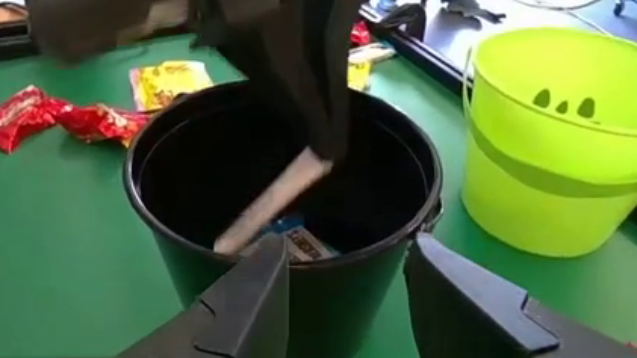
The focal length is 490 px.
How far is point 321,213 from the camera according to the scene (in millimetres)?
325

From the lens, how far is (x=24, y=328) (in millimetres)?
277

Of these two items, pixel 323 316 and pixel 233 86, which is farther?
pixel 233 86

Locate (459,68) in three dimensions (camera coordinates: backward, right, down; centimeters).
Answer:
(-53.2, 15.2, -11.9)

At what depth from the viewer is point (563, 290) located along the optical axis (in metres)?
0.323

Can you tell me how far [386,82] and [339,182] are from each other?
256mm

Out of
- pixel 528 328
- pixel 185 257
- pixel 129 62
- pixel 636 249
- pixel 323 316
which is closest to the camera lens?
pixel 528 328

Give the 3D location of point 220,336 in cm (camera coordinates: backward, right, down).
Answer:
(-6.2, -1.2, 2.0)

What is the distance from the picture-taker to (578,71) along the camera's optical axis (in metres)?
0.378

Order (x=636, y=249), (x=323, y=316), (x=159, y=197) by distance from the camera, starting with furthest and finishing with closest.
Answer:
(x=636, y=249) > (x=159, y=197) > (x=323, y=316)

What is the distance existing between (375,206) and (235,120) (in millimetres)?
99

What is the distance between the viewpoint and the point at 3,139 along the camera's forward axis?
0.410 m

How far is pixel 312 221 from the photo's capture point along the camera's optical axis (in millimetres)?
330

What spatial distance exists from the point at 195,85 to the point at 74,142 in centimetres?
13.3

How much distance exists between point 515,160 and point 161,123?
8.15 inches

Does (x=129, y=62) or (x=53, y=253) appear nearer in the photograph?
(x=53, y=253)

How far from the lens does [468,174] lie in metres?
0.364

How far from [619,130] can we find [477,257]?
12.4 cm

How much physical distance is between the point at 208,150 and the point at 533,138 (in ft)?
0.618

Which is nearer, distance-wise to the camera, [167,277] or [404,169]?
[404,169]

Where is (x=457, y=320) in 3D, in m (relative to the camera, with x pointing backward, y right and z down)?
(-0.078, 0.022, 0.022)

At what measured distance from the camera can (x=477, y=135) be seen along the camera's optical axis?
32.4 cm

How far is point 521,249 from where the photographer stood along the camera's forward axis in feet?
1.145
